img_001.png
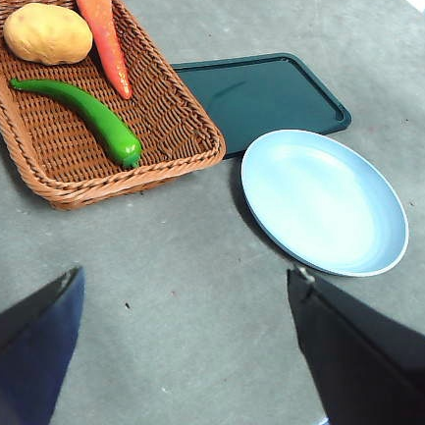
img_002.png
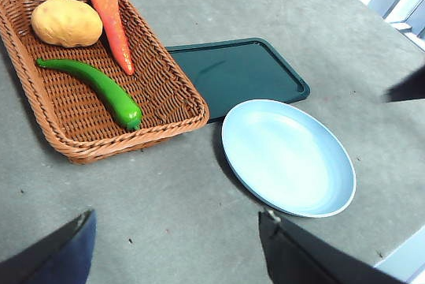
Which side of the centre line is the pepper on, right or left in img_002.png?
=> Left
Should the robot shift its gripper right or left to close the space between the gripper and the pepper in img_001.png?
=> Left
